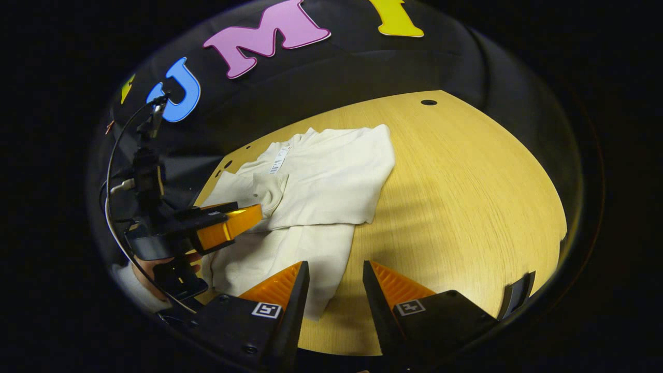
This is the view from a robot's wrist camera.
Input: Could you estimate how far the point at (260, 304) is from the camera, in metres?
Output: 0.066 metres.
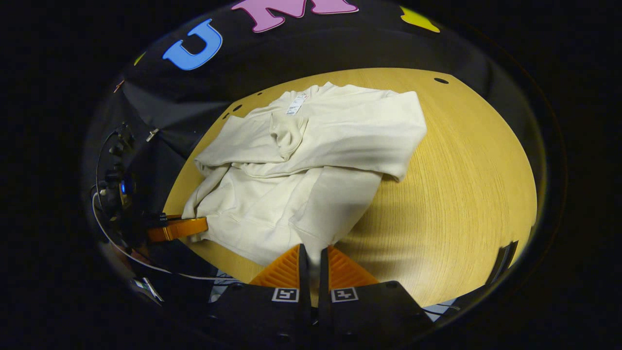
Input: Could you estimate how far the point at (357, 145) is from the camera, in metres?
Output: 0.205 metres.
